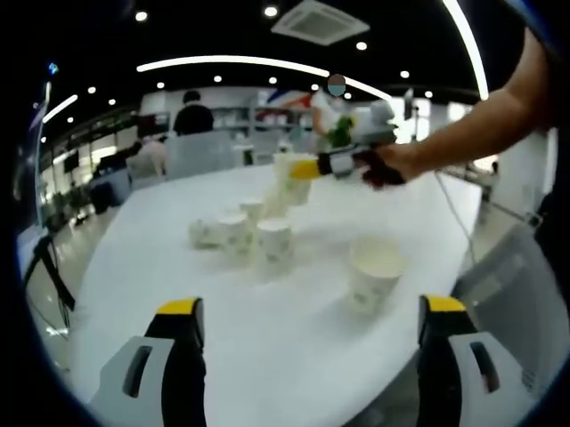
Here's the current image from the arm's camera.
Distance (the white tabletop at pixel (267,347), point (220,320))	7 centimeters.
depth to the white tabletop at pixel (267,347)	18 centimeters.
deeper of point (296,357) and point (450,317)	Point (296,357).
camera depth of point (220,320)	20 centimeters.
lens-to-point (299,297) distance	25 centimeters.
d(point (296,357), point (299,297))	9 centimeters.
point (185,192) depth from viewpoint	69 centimeters.
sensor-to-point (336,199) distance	63 centimeters.
